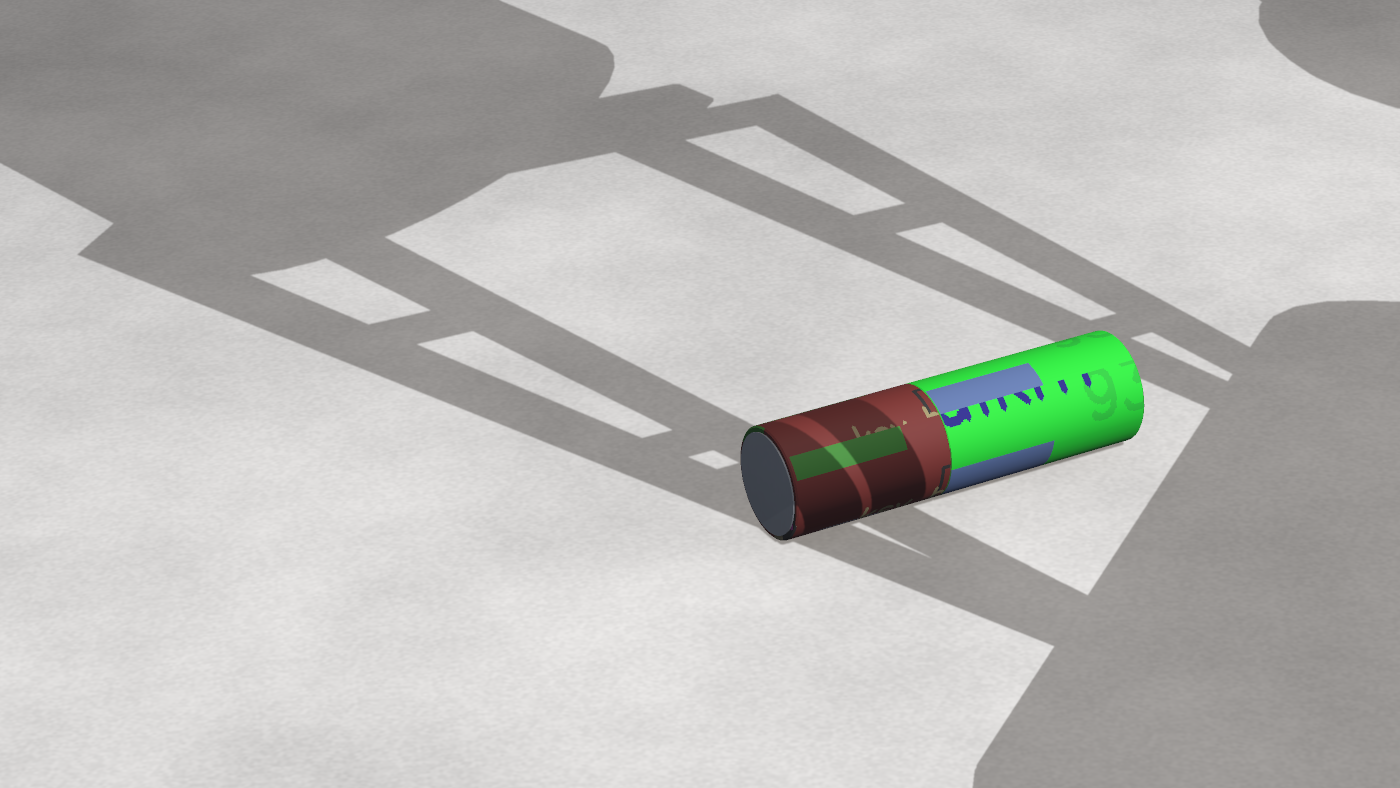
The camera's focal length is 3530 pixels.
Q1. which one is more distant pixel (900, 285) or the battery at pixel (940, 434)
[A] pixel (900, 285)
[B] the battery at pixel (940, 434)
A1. [A] pixel (900, 285)

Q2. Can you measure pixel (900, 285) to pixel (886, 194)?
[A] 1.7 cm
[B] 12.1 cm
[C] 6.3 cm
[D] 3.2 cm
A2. [D] 3.2 cm

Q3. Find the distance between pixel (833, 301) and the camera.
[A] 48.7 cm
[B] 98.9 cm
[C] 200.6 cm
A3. [A] 48.7 cm

